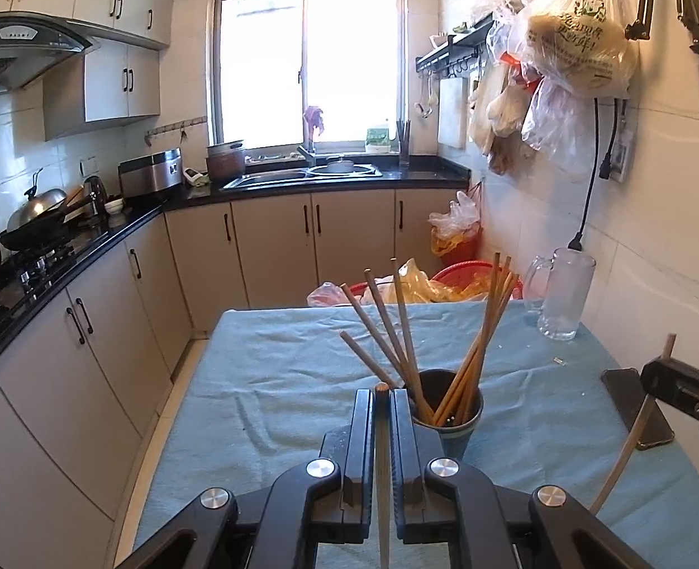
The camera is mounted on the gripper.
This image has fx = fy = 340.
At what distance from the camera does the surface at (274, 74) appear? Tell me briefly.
Approximately 1.77 meters.
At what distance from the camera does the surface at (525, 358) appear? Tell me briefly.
Approximately 0.49 meters.
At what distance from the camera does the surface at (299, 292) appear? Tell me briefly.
Approximately 1.68 meters.
